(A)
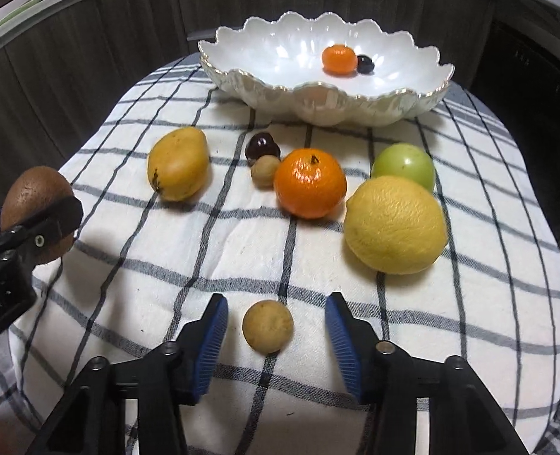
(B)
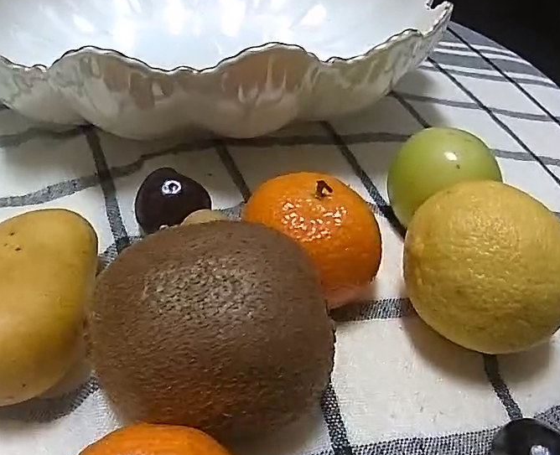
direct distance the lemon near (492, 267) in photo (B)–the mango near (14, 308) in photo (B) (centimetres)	13.0
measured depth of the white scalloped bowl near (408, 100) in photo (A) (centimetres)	15.6
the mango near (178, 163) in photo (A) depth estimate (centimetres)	15.9
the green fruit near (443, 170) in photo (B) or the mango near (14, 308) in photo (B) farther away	green fruit
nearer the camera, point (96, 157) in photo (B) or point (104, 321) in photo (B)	point (104, 321) in photo (B)
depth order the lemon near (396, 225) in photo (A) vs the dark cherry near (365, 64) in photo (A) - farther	dark cherry
